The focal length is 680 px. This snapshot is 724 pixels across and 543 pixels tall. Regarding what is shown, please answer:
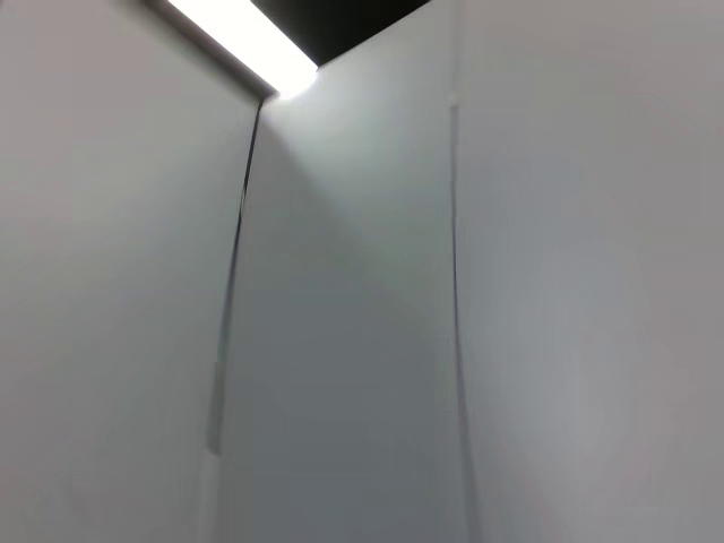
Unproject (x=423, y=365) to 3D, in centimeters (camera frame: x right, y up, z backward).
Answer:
(5.8, -10.0, -73.2)

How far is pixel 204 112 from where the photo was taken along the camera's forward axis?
1093mm

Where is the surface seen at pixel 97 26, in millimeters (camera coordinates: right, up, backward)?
(-384, 348, -978)

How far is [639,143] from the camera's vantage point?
0.672 meters

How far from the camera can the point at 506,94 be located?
820 mm

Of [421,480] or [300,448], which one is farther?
[300,448]

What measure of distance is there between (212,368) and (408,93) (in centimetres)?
47.5

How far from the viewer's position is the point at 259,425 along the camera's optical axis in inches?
34.36

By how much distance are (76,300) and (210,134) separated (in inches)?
14.37

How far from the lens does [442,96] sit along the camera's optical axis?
895 mm

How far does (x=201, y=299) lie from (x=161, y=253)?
87 millimetres

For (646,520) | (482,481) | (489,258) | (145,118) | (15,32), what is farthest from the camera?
(145,118)

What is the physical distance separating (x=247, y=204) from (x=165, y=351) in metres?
0.285

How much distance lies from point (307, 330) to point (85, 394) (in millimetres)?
276

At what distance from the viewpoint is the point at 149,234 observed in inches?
37.82

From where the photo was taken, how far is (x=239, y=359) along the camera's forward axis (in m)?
0.952

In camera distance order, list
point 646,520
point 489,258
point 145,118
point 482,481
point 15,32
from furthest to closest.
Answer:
1. point 145,118
2. point 15,32
3. point 489,258
4. point 482,481
5. point 646,520

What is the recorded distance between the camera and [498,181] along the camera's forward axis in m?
0.770

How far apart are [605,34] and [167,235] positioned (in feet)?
2.059

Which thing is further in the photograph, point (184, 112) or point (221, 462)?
point (184, 112)

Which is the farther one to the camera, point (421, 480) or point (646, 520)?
point (421, 480)

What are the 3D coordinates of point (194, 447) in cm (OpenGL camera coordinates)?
(-23.5, -23.4, -92.1)

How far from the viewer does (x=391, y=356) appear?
30.19 inches
